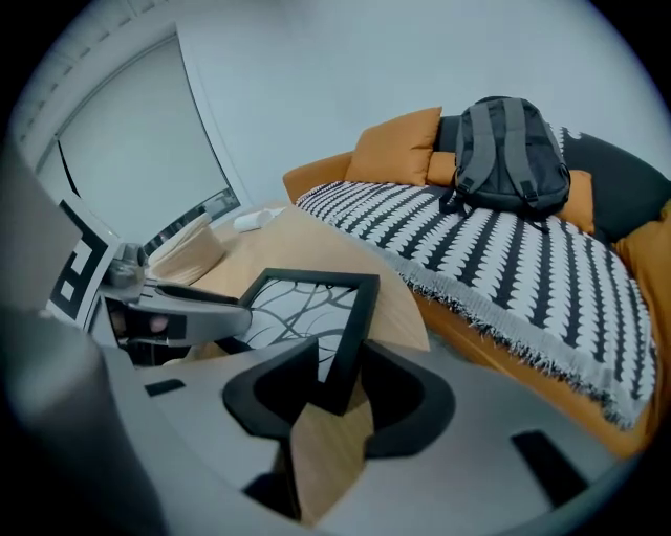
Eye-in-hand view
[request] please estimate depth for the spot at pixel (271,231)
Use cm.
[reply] 35.0 cm
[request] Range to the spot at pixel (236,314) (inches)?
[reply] 4.7 in
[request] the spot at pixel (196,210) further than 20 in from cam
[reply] yes
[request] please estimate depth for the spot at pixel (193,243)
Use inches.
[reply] 9.8 in
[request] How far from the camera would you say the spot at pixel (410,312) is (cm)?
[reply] 11.6 cm
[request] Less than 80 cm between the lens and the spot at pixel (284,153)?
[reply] no
